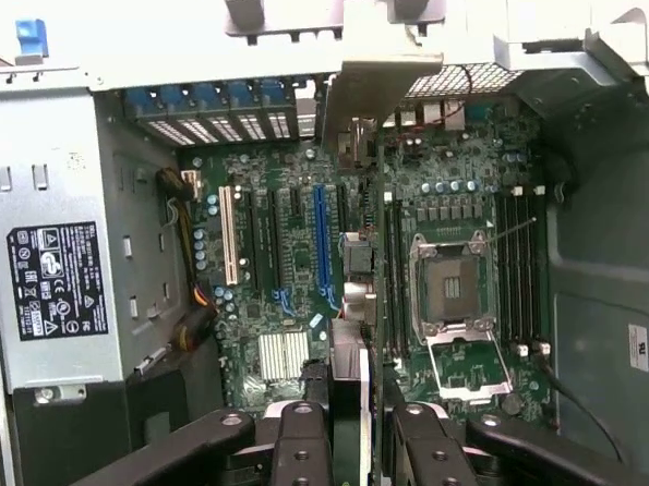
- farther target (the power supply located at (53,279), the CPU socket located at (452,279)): The CPU socket
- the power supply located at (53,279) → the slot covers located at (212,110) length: 13.7 centimetres
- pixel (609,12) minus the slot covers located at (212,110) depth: 13.2 centimetres
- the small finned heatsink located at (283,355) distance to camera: 38.6 centimetres
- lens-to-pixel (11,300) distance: 23.9 centimetres
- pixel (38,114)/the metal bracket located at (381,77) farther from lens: Pixel (38,114)
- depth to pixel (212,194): 38.3 centimetres
